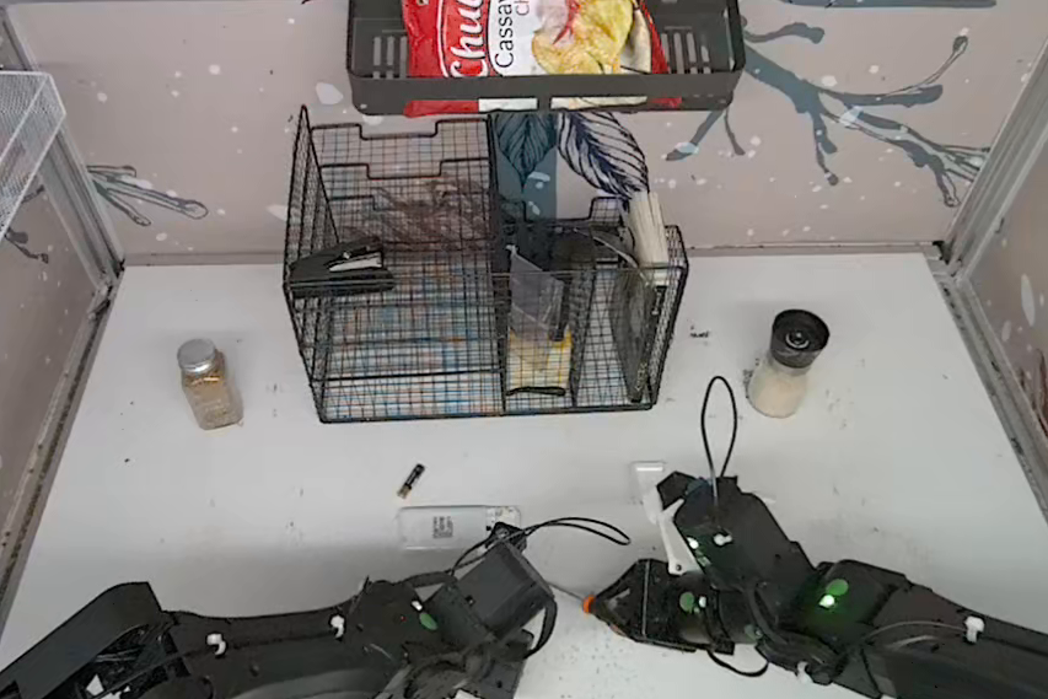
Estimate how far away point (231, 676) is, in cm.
47.7
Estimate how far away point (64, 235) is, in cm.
119.2
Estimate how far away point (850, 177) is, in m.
1.194
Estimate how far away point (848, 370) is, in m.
1.108
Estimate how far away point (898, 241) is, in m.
1.277
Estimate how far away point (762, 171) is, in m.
1.189
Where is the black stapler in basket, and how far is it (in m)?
(337, 272), 0.911 m
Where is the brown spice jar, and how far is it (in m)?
(205, 374), 0.992 m
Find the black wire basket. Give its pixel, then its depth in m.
(397, 279), 0.895 m
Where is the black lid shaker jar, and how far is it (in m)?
(780, 385), 1.037 m
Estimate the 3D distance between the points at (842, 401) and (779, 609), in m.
0.500
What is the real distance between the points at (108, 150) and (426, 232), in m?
0.424
